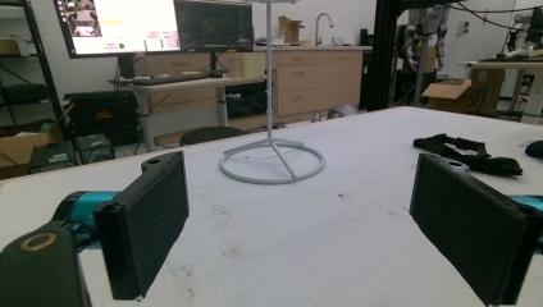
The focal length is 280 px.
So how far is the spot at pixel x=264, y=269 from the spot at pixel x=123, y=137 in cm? 273.4 cm
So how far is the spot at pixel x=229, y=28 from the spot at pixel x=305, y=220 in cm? 192.7 cm
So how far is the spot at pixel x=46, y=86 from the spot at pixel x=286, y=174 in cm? 272.3 cm
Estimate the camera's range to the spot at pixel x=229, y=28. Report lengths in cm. 190.6 cm
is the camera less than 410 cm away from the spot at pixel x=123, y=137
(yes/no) yes
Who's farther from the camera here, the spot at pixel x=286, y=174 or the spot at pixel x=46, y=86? the spot at pixel x=46, y=86
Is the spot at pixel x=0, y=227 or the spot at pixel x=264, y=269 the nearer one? the spot at pixel x=264, y=269
